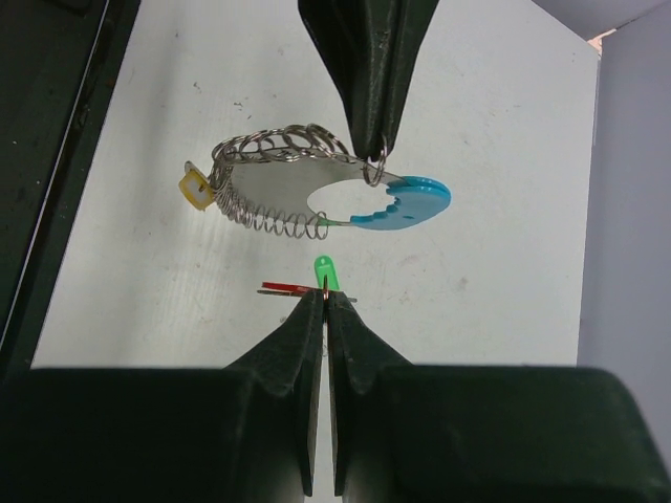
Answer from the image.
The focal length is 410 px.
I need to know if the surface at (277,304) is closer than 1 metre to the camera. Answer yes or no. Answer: yes
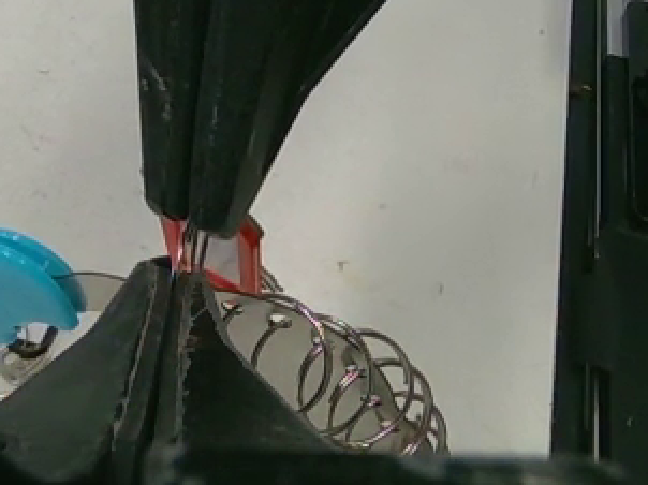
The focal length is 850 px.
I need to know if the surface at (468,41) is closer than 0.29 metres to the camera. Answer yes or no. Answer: no
